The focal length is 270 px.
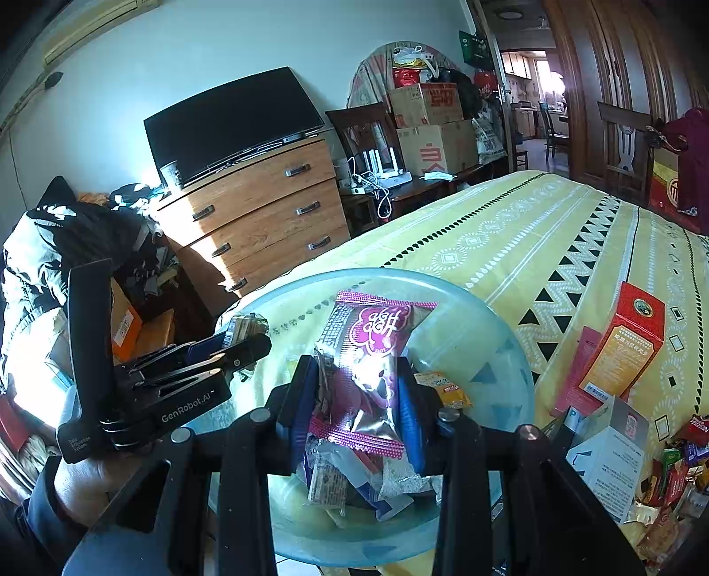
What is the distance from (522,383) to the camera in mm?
193

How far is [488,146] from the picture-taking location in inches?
60.40

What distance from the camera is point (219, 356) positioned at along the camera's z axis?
160 mm

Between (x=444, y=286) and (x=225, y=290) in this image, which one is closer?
(x=444, y=286)

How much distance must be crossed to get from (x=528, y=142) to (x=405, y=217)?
4943 mm

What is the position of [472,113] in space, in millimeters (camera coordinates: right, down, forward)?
(838, -1294, 1480)

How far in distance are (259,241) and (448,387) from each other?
100.7cm

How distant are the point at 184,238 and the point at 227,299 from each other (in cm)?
33.7

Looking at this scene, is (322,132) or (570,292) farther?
(322,132)

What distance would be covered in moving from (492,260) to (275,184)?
0.88 metres

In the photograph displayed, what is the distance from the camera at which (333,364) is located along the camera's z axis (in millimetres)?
113

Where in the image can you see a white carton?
(616,457)

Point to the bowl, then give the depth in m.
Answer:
(488, 319), 0.266 m

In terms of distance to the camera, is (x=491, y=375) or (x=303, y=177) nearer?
(x=491, y=375)

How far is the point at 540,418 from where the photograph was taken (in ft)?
0.86

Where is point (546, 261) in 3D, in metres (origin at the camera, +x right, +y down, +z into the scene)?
(0.416, -0.073, 0.480)

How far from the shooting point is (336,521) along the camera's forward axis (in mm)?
210

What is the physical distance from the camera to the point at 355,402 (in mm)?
105

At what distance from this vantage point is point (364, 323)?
0.382 feet
